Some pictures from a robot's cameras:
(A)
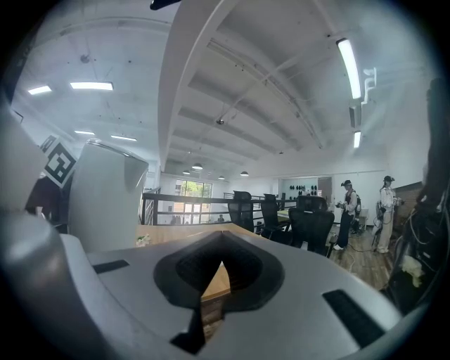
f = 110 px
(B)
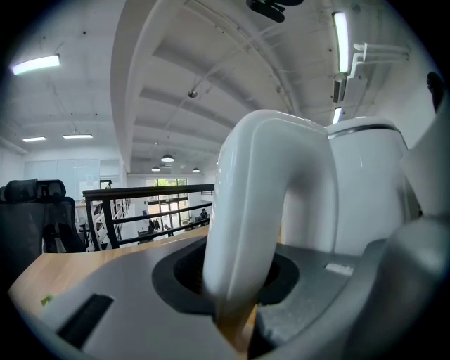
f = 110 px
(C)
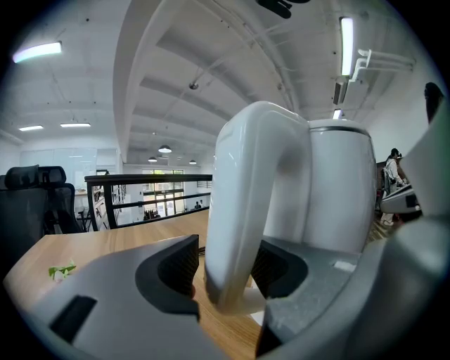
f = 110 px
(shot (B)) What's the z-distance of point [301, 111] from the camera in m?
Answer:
3.03 metres.
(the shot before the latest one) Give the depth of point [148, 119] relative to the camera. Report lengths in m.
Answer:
3.29 metres.
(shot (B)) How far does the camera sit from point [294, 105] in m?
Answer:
2.63 metres.
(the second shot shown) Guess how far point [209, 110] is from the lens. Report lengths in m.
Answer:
3.48 metres.
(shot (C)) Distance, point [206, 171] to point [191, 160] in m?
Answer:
1.08 metres.
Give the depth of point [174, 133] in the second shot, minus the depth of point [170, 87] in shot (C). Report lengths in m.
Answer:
1.94 metres.
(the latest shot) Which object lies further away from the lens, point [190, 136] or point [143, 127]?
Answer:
Point [190, 136].
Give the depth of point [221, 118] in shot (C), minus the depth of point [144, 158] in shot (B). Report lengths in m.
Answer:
-1.13 metres.
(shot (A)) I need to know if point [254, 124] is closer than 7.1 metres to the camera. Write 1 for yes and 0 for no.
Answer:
1
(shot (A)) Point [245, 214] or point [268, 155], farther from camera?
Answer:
Point [268, 155].
